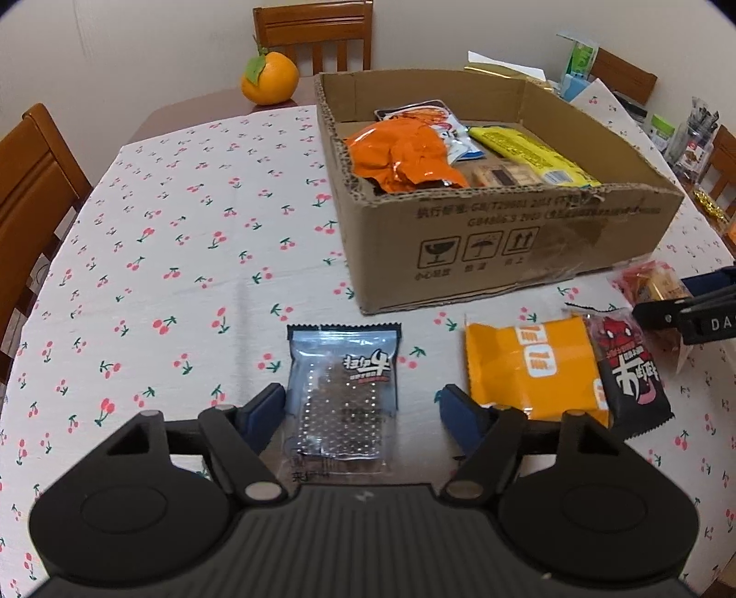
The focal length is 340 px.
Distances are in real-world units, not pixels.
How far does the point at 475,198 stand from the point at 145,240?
0.792ft

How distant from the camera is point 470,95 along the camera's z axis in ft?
1.046

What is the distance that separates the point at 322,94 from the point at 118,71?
3.851ft

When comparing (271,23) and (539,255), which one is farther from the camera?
(271,23)

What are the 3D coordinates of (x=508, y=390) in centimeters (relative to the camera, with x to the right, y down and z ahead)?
(6.2, 3.5, 13.6)

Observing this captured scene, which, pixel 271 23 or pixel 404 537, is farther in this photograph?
pixel 271 23

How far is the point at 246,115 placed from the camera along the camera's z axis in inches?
14.77

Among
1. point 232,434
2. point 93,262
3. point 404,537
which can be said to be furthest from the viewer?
point 93,262

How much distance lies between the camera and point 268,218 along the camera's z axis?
23.9cm

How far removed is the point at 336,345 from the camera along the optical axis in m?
0.161

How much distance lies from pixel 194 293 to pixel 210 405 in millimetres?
78

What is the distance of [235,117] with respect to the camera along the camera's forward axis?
36.9cm

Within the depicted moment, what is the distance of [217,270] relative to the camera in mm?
208

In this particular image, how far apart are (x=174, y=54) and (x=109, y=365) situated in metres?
1.183

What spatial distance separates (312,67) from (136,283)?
107.7cm

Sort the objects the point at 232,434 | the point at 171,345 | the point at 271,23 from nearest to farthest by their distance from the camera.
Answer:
the point at 232,434, the point at 171,345, the point at 271,23

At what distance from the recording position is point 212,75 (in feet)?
2.914

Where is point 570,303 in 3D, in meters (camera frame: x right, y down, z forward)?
(0.135, -0.004, 0.195)

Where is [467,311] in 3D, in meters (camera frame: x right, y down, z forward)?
(0.059, 0.001, 0.191)

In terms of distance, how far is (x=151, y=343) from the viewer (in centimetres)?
17.4

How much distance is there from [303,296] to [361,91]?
0.241m

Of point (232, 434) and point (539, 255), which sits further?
point (539, 255)

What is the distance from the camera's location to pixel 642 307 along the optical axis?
16.7 centimetres
